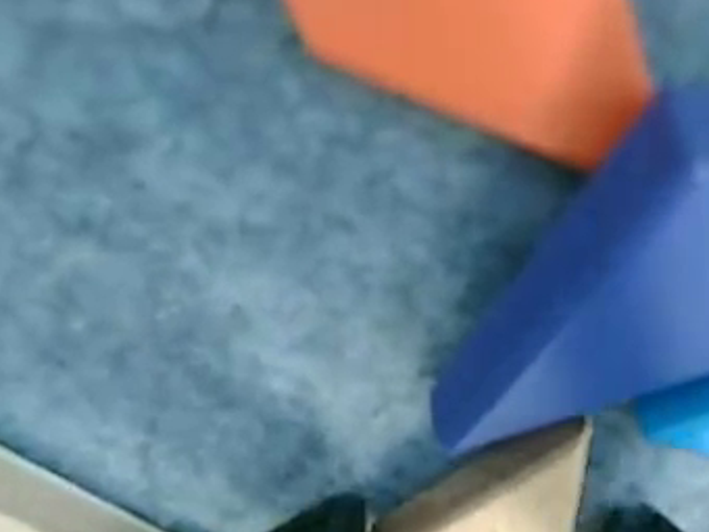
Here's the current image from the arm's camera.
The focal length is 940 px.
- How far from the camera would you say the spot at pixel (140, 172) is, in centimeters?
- About 9.7 cm.
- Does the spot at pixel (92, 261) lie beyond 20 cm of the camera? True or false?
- False.
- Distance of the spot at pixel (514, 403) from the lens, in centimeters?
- About 9.2 cm.
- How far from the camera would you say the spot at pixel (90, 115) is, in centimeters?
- About 9.4 cm.
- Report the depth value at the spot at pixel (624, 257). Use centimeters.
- About 7.4 cm.
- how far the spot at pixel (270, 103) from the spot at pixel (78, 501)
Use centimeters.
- About 5.8 cm.
